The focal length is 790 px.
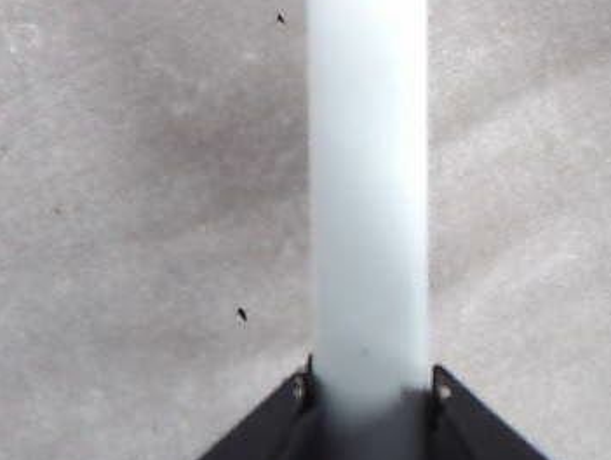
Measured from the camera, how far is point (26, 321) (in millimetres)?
294

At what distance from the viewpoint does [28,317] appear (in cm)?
29.4

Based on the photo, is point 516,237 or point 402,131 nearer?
point 402,131

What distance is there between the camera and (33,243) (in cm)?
30.1

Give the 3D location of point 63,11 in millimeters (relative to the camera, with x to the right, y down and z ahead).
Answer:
(-96, -87, 326)

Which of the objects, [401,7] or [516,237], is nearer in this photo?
[401,7]

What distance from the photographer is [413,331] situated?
0.376 feet

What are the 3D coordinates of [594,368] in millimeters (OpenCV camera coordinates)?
(107, 52, 286)

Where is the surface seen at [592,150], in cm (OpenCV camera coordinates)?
(11.5, -3.2, 30.8)

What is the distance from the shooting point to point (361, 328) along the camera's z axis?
115 millimetres

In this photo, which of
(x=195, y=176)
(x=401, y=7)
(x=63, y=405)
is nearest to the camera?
(x=401, y=7)

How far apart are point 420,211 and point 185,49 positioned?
0.225 meters

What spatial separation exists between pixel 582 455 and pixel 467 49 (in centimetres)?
16.4

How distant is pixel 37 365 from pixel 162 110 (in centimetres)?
10.5

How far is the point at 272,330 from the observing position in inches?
11.46

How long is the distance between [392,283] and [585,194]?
0.214m

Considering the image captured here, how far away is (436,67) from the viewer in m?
0.317

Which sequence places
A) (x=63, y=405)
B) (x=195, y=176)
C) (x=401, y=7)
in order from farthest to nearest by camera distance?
(x=195, y=176), (x=63, y=405), (x=401, y=7)

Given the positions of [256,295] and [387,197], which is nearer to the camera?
[387,197]

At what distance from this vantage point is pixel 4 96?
316 millimetres

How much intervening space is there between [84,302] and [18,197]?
0.157 ft

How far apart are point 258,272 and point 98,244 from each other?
0.060 metres

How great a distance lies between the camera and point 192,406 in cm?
28.5
